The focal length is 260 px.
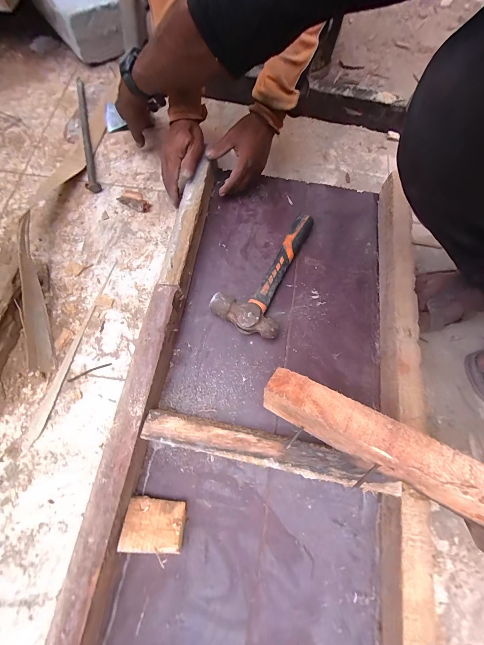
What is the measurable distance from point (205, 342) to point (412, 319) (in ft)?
1.077

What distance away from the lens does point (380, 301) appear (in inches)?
17.68

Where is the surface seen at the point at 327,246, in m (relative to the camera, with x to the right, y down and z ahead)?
(0.162, -0.144, 0.488)

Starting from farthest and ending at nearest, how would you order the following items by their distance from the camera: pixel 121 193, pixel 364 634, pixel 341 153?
pixel 341 153 > pixel 121 193 > pixel 364 634

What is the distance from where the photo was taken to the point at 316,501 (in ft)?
1.197

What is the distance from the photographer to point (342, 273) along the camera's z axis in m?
0.480

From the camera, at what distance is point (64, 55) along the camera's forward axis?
67.2 centimetres

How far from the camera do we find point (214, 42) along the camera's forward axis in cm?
29.6

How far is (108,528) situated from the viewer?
306 millimetres

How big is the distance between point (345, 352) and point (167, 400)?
0.973 ft

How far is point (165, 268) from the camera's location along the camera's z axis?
0.411 metres

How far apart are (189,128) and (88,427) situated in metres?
0.521

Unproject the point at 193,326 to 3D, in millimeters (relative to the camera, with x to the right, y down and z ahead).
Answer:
(-83, 7, 438)

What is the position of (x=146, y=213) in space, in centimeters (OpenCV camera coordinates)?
(-19.6, -22.2, 52.8)

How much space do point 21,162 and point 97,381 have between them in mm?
514

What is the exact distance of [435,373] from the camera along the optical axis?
455mm

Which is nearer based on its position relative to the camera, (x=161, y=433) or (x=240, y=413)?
(x=161, y=433)

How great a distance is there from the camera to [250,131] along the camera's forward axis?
0.439 meters

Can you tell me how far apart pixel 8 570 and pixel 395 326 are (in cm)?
64.7

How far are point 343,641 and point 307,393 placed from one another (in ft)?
1.052

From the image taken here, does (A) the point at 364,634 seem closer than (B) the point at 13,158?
Yes

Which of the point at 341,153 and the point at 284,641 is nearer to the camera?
the point at 284,641

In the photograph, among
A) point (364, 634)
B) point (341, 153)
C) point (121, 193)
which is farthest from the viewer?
point (341, 153)
